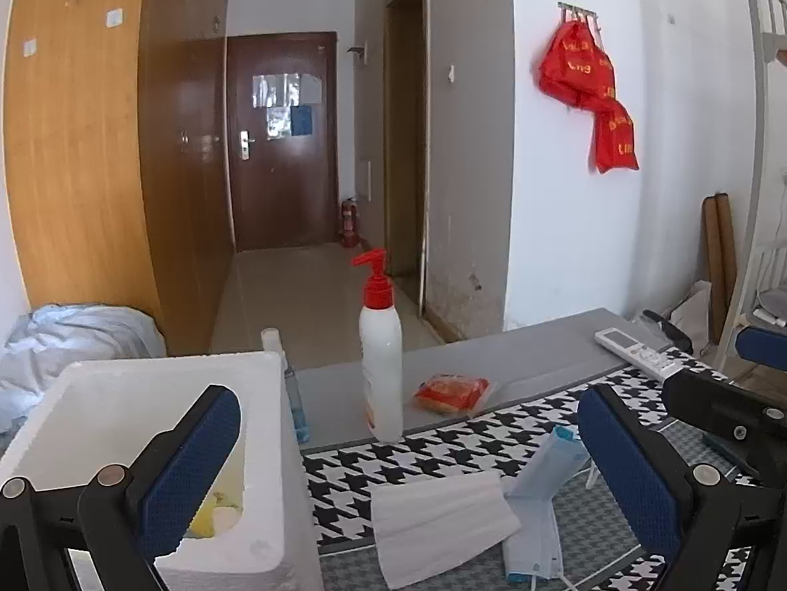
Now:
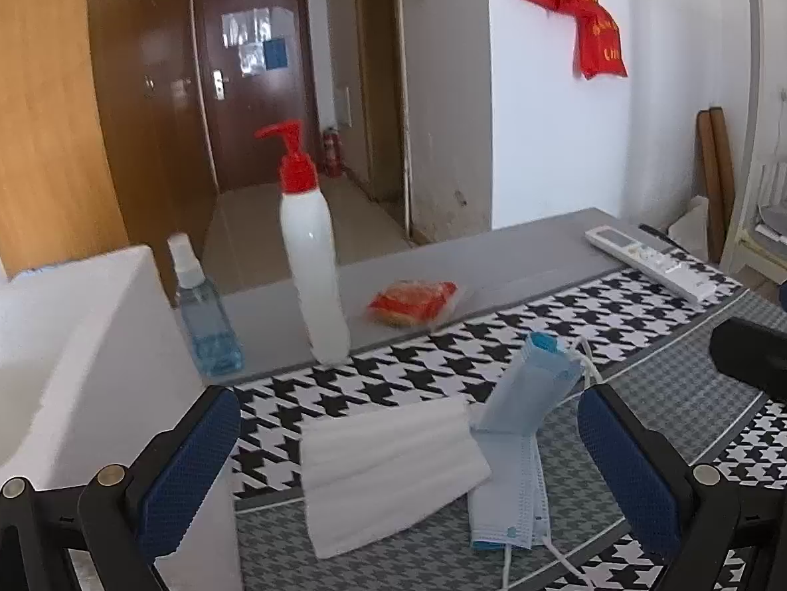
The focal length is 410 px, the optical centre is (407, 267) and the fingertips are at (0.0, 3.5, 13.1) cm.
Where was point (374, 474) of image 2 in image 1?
[430, 527]
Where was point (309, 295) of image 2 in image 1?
[380, 389]
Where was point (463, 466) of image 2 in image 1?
[499, 521]
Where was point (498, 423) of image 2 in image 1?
[526, 491]
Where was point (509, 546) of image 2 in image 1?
[534, 577]
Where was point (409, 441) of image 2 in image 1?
[457, 503]
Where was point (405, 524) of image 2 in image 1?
[456, 563]
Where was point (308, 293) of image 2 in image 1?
[379, 388]
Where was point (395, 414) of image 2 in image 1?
[444, 483]
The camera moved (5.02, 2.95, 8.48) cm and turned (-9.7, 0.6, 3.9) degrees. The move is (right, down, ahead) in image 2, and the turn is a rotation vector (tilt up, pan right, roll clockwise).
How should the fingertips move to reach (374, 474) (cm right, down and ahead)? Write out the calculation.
In image 1: (430, 527)
Lens distortion: too large to triangulate
Depth ≈ 23.6 cm
Right of the camera ≈ -2.1 cm
Down from the camera ≈ 13.1 cm
From the fingertips = (right, down, depth) − fingertips = (-2.1, 13.1, 23.6) − (0.0, 3.5, 13.1) = (-2.1, 9.6, 10.5) cm
Would closing now pinch that exact spot? no
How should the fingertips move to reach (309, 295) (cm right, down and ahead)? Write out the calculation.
In image 1: (380, 389)
Lens distortion: small
With the camera's turn undone = (380, 389) rotated by (9.7, -0.6, -3.9) degrees = (382, 318)
Disparity in x = 382 − 309 = 73 px
Pixels from centre = 382 − 407 = -25 px
Depth = (focal length × move right − pixels from centre × move ahead) ÷ disparity = (410 × 5.02 − (-25) × 8.48) ÷ 73 = (2058.2 − (-212)) ÷ 73 = 2270.2 ÷ 73 = 31.1 cm
Right of the camera ≈ -7.6 cm
Down from the camera ≈ 2.1 cm
From the fingertips = (right, down, depth) − fingertips = (-7.6, 2.1, 31.1) − (0.0, 3.5, 13.1) = (-7.6, -1.4, 18.0) cm
Would closing now pinch that exact spot? no
